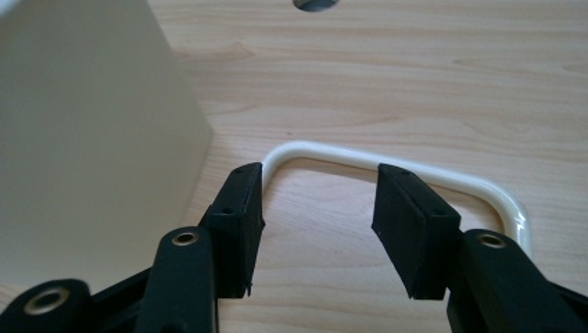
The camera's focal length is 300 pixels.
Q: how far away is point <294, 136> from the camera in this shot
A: about 22.7 cm
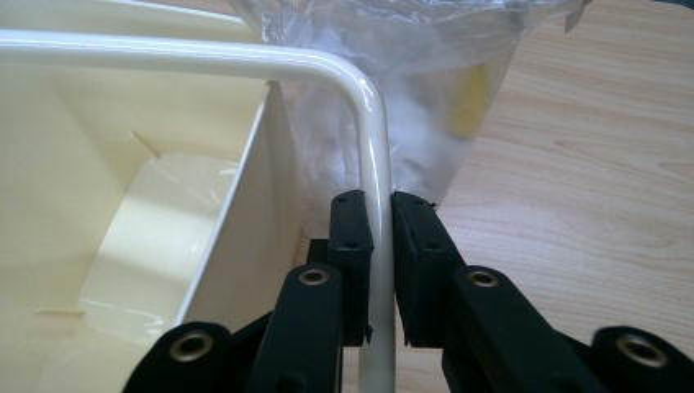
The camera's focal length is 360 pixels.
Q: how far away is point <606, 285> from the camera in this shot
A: about 23.9 cm
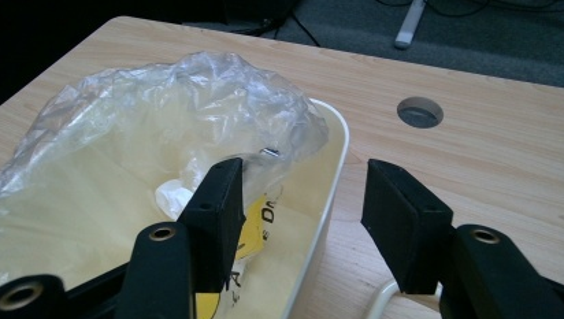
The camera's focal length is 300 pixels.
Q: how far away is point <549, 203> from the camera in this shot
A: about 26.4 cm
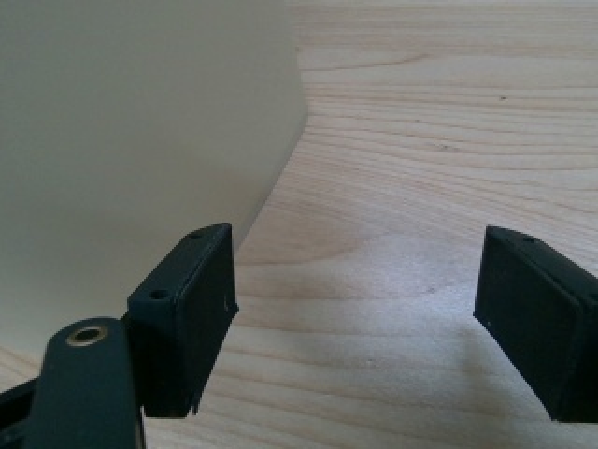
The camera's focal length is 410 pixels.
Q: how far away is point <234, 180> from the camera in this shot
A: about 12.3 cm
